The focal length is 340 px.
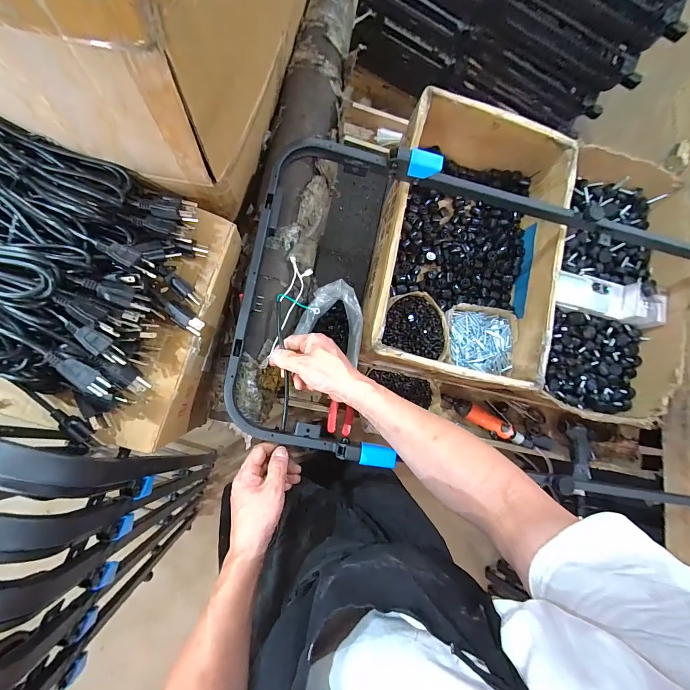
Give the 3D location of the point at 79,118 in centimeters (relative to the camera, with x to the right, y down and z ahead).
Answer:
(-28.3, -24.1, 35.6)

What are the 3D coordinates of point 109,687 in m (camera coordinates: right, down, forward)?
(-0.891, 1.296, 1.236)

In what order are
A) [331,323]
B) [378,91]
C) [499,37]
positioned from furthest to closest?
[378,91] → [499,37] → [331,323]

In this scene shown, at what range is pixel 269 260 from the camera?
559mm

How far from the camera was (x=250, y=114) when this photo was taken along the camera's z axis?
1.555 ft

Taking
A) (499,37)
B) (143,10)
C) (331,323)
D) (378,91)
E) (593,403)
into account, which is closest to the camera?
(143,10)

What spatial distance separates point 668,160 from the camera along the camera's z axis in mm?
863

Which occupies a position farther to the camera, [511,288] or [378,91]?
[378,91]

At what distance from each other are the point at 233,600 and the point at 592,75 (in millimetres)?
1871

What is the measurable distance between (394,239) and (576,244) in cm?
55.4

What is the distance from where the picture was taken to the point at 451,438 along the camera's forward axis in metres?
0.433

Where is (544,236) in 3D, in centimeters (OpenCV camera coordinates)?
(43.7, -23.7, 74.8)

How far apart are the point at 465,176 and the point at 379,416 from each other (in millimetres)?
695

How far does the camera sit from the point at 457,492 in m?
0.409

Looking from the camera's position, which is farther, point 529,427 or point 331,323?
point 529,427

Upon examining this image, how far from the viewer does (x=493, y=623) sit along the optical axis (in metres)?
0.263

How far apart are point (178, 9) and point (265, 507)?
1.706 ft

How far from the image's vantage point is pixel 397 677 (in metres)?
0.246

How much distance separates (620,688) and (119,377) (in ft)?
1.586

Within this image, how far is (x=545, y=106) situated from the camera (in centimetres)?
139.6

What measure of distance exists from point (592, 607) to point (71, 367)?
0.515m

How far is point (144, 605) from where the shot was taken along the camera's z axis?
4.262 feet

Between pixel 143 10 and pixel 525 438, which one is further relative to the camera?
pixel 525 438
